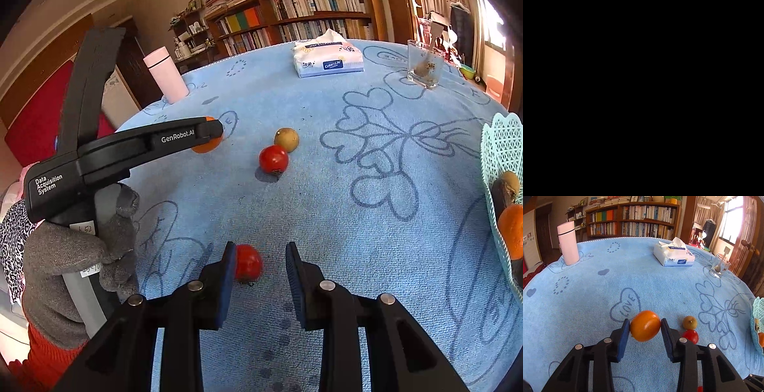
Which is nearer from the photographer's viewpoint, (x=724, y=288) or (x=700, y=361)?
(x=700, y=361)

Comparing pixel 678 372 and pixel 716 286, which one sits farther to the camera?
pixel 716 286

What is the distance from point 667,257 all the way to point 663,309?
6.43 inches

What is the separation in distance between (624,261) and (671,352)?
285mm

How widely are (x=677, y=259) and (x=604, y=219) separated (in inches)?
65.39

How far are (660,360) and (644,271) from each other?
21.1 cm

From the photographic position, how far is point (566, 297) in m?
0.175

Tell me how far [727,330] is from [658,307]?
173 millimetres

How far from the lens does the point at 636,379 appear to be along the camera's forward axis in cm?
10.0

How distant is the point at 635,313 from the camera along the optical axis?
17.8 centimetres

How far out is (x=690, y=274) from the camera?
28.1 cm

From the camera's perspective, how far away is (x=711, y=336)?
0.490 ft

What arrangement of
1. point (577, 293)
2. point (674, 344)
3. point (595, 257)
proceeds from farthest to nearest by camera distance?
point (595, 257), point (577, 293), point (674, 344)

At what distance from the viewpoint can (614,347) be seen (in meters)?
0.069

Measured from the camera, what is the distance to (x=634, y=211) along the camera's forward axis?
1.007 m

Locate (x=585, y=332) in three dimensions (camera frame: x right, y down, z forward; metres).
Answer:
(-0.098, 0.063, 0.139)

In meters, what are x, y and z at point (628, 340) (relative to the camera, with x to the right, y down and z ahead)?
(-0.024, 0.071, 0.141)

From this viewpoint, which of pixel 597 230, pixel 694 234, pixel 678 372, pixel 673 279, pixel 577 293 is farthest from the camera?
pixel 694 234

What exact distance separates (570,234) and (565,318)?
0.857ft

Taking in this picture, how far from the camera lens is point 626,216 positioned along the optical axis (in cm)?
108.9

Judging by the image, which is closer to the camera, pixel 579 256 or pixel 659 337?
pixel 659 337

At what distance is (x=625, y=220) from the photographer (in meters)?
1.108

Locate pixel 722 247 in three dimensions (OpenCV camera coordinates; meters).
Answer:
(2.894, -1.726, 2.559)
